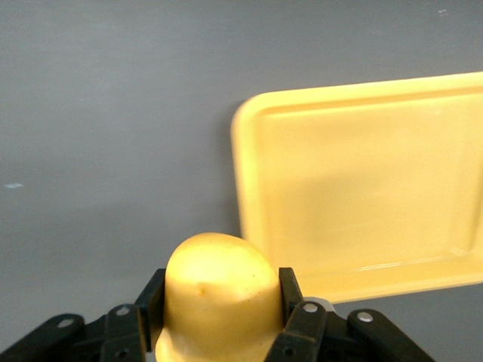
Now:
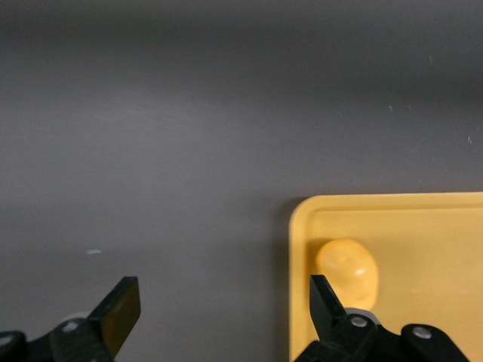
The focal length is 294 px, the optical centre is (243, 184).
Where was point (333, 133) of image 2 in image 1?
[277, 15]
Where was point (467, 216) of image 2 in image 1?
[433, 107]
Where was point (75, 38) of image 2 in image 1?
out of view
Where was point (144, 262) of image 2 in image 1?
[76, 191]
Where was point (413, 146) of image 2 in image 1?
[375, 25]
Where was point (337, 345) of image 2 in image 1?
on the gripper
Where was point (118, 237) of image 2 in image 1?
[39, 167]
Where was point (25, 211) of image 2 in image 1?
out of view
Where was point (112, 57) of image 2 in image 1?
out of view
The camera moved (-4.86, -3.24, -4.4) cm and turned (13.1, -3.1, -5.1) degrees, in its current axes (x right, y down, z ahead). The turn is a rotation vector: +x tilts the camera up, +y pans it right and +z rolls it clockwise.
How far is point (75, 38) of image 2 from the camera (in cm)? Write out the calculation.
In image 1: out of view, so can't triangulate
Depth ≈ 35.4 cm
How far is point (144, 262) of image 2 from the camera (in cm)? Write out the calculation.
In image 1: (76, 191)
Lens distortion: small
Corrected for the turn = (76, 191) rotated by (-13.1, 3.1, 5.1) degrees = (90, 244)
Parallax in x = 90 - 144 = -54 px
Pixels from centre = 90 - 243 = -153 px
Depth = (focal length × move right - pixels from centre × move ahead) / parallax = (294 × (-4.86) - (-153) × (-4.4)) / (-54) = (-1428.84 - 673.2) / (-54) = -2102.04 / (-54) = 38.9 cm
